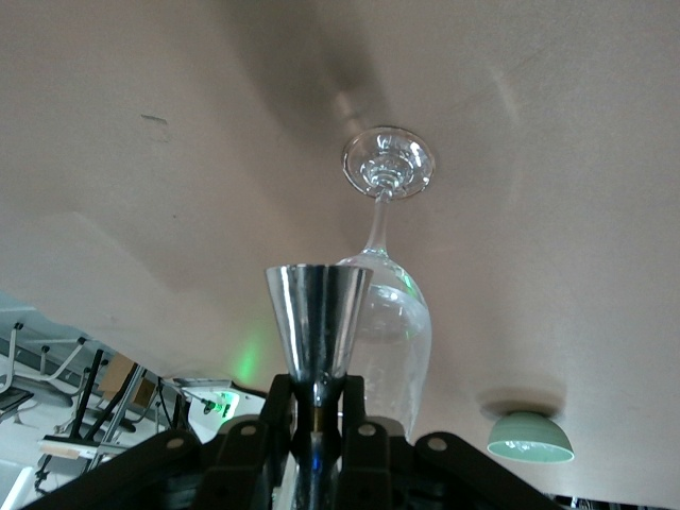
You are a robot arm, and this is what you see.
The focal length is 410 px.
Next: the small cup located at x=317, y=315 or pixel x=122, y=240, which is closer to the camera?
I'd say the small cup located at x=317, y=315.

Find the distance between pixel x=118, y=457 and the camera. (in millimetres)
The depth is 105 mm.

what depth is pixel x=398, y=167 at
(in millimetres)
Approximately 305 mm.

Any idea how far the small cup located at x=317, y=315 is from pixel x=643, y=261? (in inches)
Around 13.2 in.

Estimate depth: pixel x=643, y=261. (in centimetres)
Depth: 34.6 cm.

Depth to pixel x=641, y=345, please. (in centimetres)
45.5 cm or so.

